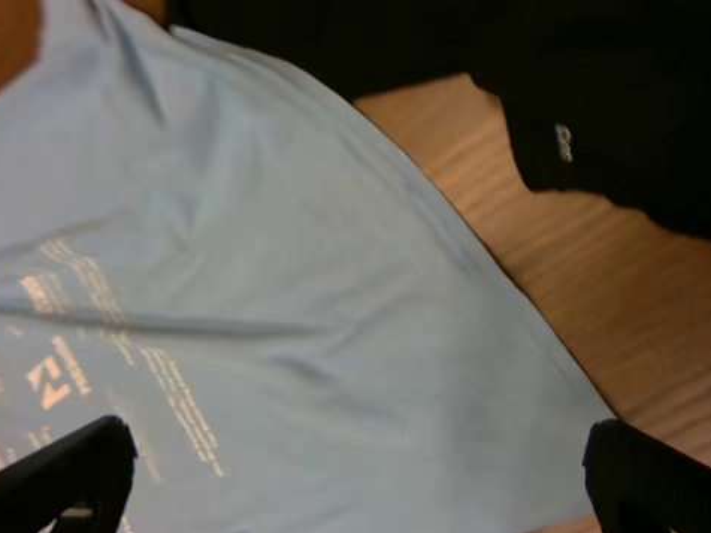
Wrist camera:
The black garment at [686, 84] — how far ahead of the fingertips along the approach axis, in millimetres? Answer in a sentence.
Moving straight along its axis, the tool tip reaches the level of the black garment at [686, 84] after 138 millimetres.

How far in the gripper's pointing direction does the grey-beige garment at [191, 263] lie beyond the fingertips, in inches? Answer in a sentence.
To be level with the grey-beige garment at [191, 263], the gripper must still advance 9.6 inches.

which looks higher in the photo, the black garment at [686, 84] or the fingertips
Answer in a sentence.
In the photo, the black garment at [686, 84] appears higher than the fingertips.

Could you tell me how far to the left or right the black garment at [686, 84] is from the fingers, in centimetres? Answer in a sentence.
To line the gripper up with the black garment at [686, 84], it needs to move 13.3 centimetres to the right.

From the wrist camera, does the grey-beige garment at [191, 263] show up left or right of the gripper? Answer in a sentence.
Measured against the claw, the grey-beige garment at [191, 263] lies left.

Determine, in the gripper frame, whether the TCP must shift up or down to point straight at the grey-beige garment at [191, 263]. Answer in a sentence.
In the gripper's frame, the vertical direction toward the grey-beige garment at [191, 263] is down.

